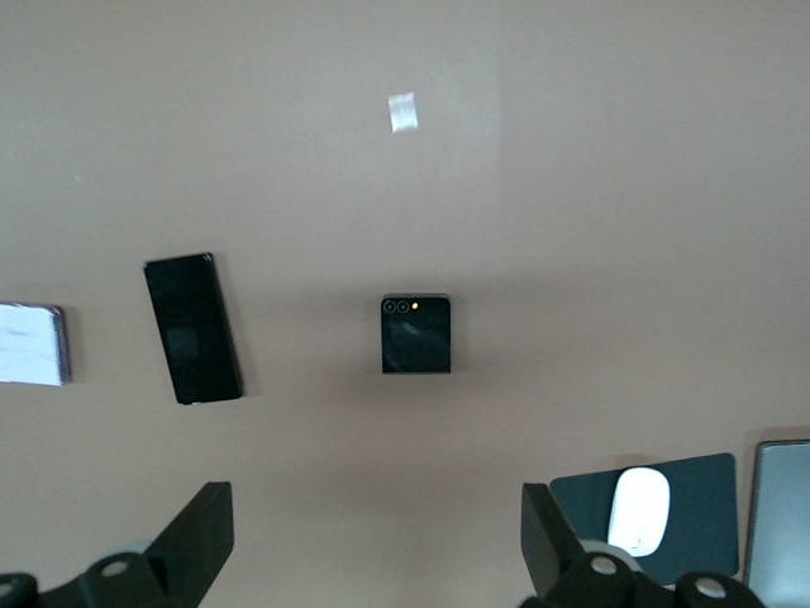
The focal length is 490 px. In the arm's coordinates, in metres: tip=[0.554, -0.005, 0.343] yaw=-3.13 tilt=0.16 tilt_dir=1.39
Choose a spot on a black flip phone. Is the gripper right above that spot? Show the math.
Black flip phone: at (415, 335)
Where the gripper would land: (409, 286)
Error right in the picture ≈ 0.005 m
Error up in the picture ≈ -0.049 m
Picture right, in the arm's axes = (cos(yaw), sin(yaw)) = (cos(-3.13), sin(-3.13)) = (-1.000, -0.012)
Picture up, in the arm's axes = (-sin(yaw), cos(yaw)) = (0.012, -1.000)
Move = error right × picture right + error up × picture up = 0.005 × (-1.000, -0.012) + (-0.049) × (0.012, -1.000) = (-0.006, 0.049) m
Target = tip + move = (0.554, -0.005) + (-0.006, 0.049) = (0.548, 0.044) m
Length of the move = √((-0.006)² + 0.049²) = 0.049 m
Lined up (within 0.02 m)? 0.049 ≥ 0.02, so no
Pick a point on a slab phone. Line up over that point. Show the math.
Slab phone: at (193, 329)
Where the gripper would land: (409, 286)
Error right in the picture ≈ -0.225 m
Error up in the picture ≈ -0.041 m
Picture right, in the arm's axes = (cos(yaw), sin(yaw)) = (cos(-3.13), sin(-3.13)) = (-1.000, -0.012)
Picture up, in the arm's axes = (-sin(yaw), cos(yaw)) = (0.012, -1.000)
Move = error right × picture right + error up × picture up = -0.225 × (-1.000, -0.012) + (-0.041) × (0.012, -1.000) = (0.225, 0.044) m
Target = tip + move = (0.554, -0.005) + (0.225, 0.044) = (0.779, 0.039) m
Length of the move = √(0.225² + 0.044²) = 0.229 m
Already lined up (within 0.02 m)? 0.229 ≥ 0.02, so no
